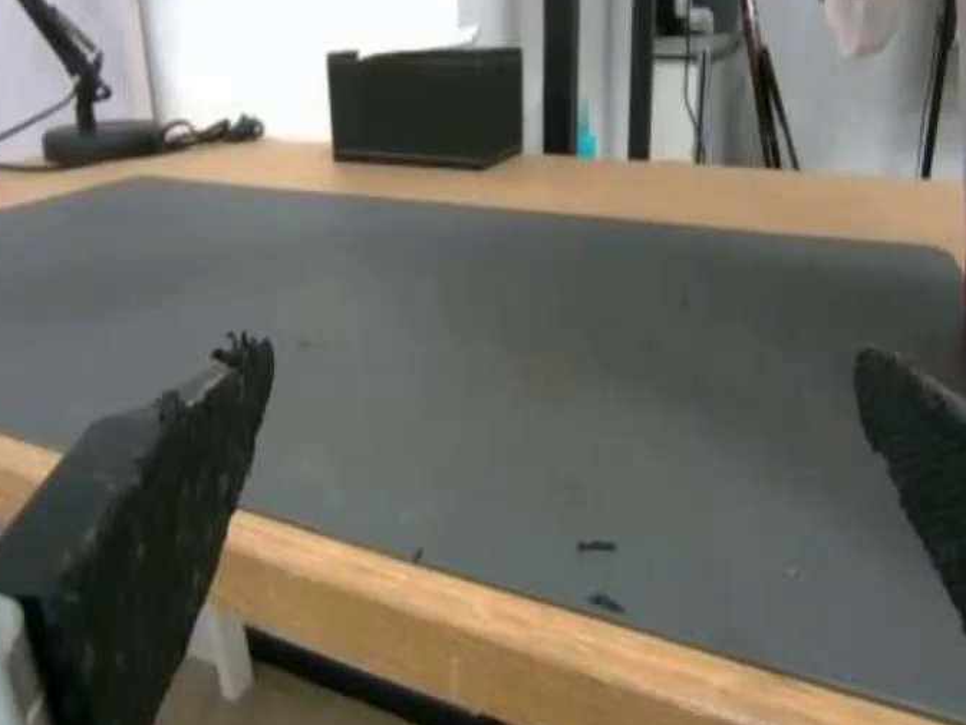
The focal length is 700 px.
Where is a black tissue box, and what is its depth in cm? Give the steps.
Position in the image: (408, 106)
Endpoints: (331, 112), (521, 107)
Size in pixels = sqrt((521 - 331)**2 + (112 - 107)**2) = 190 px
Physical size ~ 22.4 cm
Depth = focal length * physical size / size in pixels = 700 * 22.4 / 190 = 82.5 cm
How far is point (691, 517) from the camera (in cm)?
26.2
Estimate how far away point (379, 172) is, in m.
0.782
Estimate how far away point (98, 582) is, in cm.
7.9
